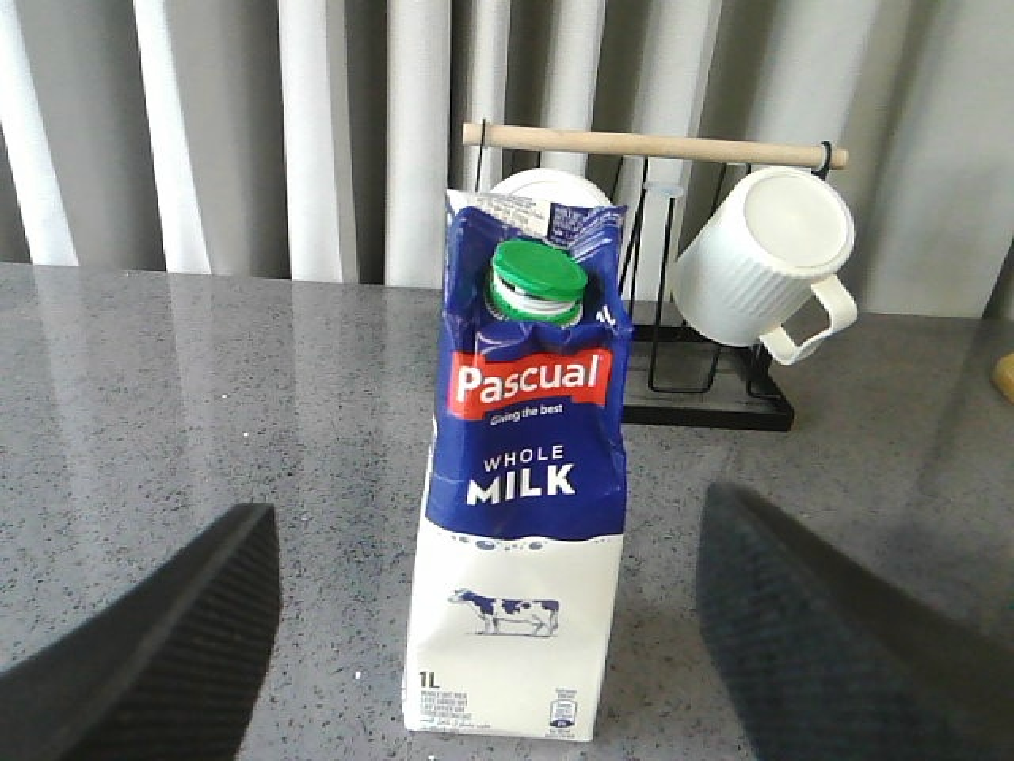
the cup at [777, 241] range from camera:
44.2 cm.
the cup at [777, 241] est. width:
9.8 cm.
